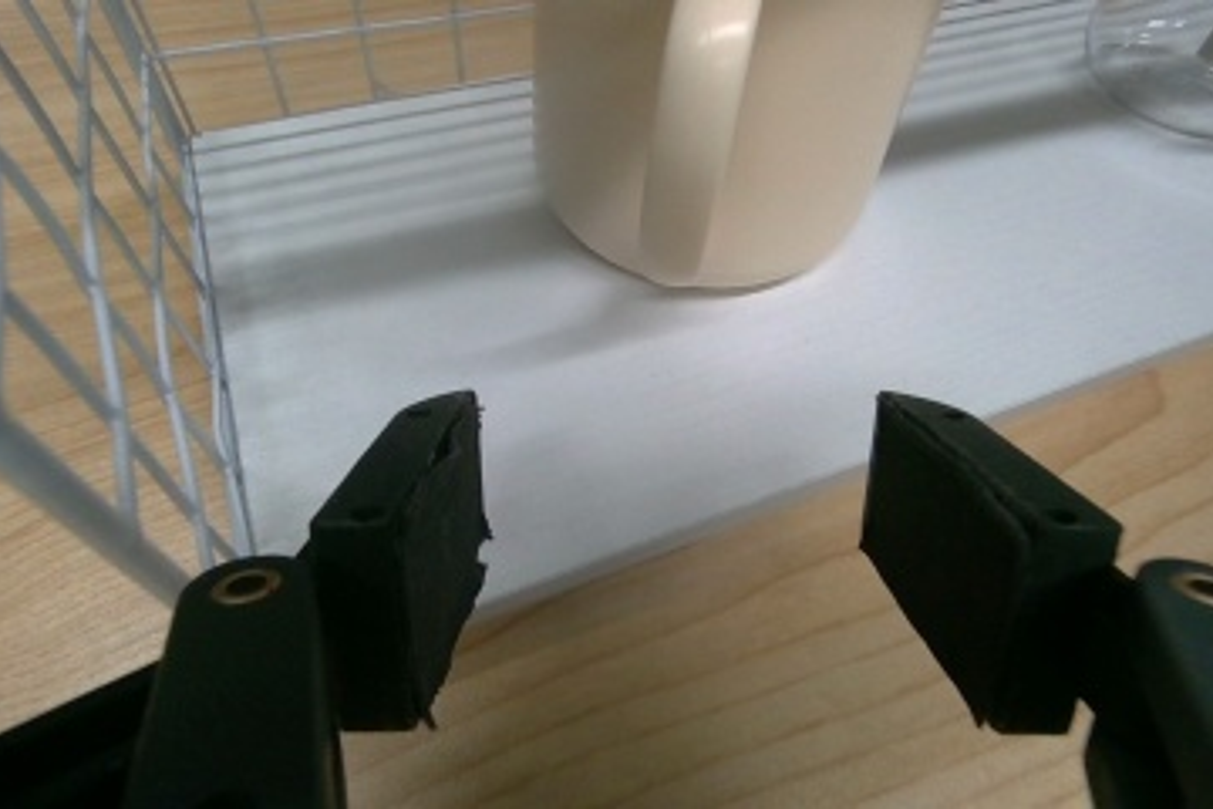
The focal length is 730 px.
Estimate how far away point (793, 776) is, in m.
0.133
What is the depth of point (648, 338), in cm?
16.8
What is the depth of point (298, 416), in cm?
15.1
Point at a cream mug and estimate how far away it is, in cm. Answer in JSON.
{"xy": [719, 102], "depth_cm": 10.1}
